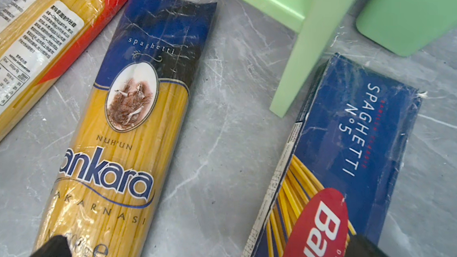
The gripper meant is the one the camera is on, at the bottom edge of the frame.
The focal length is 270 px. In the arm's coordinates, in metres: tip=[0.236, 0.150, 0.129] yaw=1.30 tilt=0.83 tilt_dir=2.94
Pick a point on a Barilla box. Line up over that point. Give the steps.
Barilla box: at (326, 199)
Where the gripper would land: (220, 224)
Gap right in the image ≈ 0.068 m
Gap up in the image ≈ 0.016 m
Image right, in the arm's axes = (cos(yaw), sin(yaw)) = (cos(1.30), sin(1.30)) = (0.267, 0.964)
Image up, in the arm's axes = (-sin(yaw), cos(yaw)) = (-0.964, 0.267)
Move = gap right × image right + gap up × image up = 0.068 × (0.267, 0.964) + 0.016 × (-0.964, 0.267) = (0.003, 0.070) m
Target = tip + move = (0.236, 0.150) + (0.003, 0.070) = (0.239, 0.220) m
Length of the move = √(0.003² + 0.070²) = 0.070 m
Lined up before the move (within 0.02 m)? 0.070 ≥ 0.02, so no
